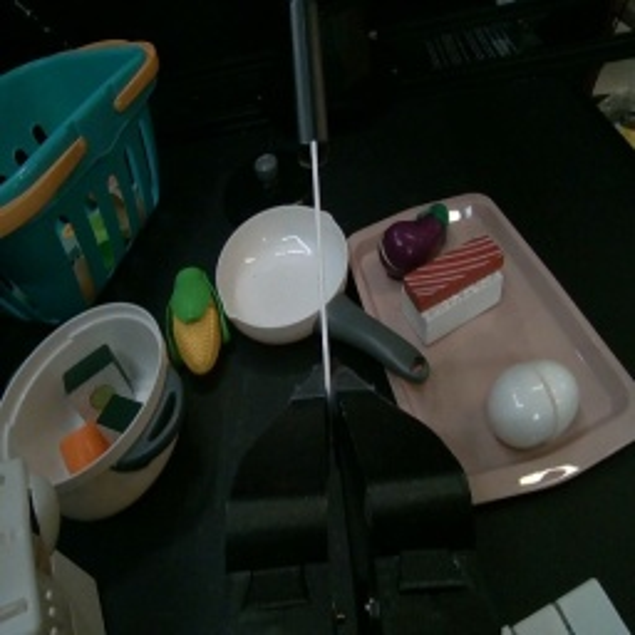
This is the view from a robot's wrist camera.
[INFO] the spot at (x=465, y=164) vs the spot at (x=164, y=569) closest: spot at (x=164, y=569)
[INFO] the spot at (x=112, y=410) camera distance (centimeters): 26.5
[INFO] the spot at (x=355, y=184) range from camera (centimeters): 44.3
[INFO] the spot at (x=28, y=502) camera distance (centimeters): 16.7
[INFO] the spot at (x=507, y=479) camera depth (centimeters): 23.5
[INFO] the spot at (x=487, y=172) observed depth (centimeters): 41.9
